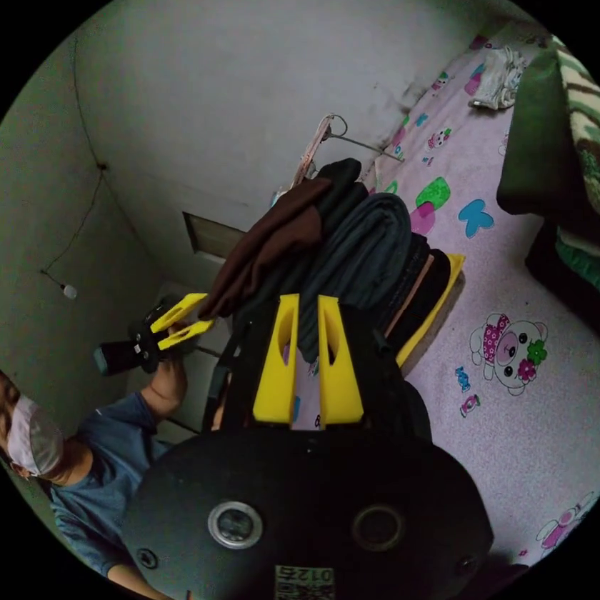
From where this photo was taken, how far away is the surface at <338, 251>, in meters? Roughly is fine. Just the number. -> 0.23
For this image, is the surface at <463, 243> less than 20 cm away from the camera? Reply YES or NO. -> NO
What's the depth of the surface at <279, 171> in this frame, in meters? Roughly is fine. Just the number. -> 1.10
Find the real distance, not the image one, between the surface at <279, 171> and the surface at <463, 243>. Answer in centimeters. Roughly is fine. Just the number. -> 115
